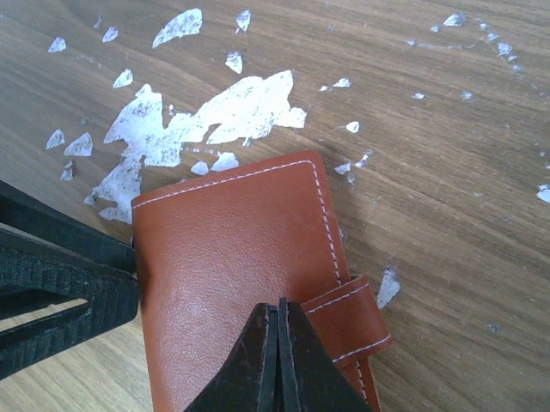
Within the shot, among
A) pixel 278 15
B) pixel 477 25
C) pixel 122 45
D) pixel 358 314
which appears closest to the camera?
pixel 358 314

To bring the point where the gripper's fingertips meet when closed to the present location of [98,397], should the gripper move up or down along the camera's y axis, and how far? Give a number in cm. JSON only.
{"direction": "down", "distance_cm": 4.6}

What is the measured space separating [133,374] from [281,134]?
11.4cm

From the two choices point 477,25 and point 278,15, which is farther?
point 278,15

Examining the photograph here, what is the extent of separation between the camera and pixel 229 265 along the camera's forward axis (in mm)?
108

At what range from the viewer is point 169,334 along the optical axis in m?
0.11

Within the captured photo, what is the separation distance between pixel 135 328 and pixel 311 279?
82 millimetres

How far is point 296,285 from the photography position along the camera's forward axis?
0.10m

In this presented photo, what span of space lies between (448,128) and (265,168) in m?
0.06

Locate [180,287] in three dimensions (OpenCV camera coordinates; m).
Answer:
(-0.032, 0.026, 0.111)

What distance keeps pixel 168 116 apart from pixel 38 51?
0.316 feet

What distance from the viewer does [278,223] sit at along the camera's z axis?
106 mm

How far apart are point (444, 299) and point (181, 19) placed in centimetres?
15.8

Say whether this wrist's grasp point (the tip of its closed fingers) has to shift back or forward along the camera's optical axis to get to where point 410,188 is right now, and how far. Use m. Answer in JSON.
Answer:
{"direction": "forward", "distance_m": 0.019}

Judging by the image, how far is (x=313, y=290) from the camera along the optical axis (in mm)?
101

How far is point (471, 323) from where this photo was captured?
4.09 inches

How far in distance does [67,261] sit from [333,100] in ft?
0.34

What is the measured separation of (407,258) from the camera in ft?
0.37

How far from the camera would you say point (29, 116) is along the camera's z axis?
173mm

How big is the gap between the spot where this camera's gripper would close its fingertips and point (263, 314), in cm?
1.3

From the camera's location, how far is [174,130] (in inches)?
5.74

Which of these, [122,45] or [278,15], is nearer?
[278,15]

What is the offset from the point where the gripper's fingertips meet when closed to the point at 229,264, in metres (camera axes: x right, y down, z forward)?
(-0.016, -0.014, 0.012)

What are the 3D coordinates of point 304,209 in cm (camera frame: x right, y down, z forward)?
(0.9, 0.0, 10.6)

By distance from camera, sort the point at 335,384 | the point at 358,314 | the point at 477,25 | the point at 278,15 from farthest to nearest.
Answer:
the point at 278,15 > the point at 477,25 > the point at 358,314 > the point at 335,384

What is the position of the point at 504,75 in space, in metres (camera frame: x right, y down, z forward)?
(0.076, -0.044, 0.111)
